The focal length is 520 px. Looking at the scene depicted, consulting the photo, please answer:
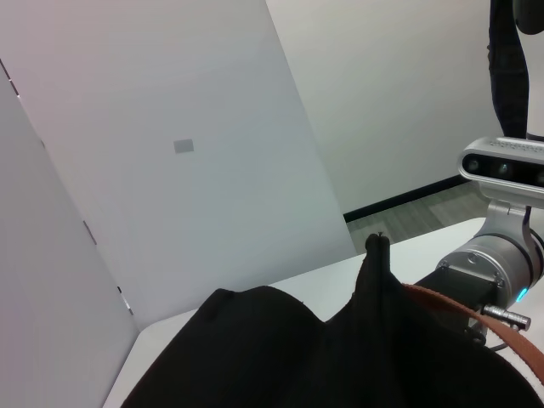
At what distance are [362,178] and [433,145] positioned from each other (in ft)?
1.290

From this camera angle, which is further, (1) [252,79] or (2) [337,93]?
(2) [337,93]

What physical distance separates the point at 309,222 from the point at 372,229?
6.872 feet

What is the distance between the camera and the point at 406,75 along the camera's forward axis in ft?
8.257

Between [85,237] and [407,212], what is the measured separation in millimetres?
2347

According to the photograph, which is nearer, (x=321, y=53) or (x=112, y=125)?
(x=112, y=125)

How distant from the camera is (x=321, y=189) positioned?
853 millimetres

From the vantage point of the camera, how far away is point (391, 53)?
246.5 cm

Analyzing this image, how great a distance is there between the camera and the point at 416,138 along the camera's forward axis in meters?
2.675

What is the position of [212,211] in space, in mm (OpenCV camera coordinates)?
(-89, 8, 861)

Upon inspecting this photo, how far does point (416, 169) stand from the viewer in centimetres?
276.0

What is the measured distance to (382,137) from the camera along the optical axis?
8.717 feet

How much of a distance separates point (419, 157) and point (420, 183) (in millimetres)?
153

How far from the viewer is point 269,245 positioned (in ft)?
2.881

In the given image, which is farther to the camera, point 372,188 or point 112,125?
point 372,188

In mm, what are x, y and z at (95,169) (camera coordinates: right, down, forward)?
(-273, -59, 834)

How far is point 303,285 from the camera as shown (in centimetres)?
81.6
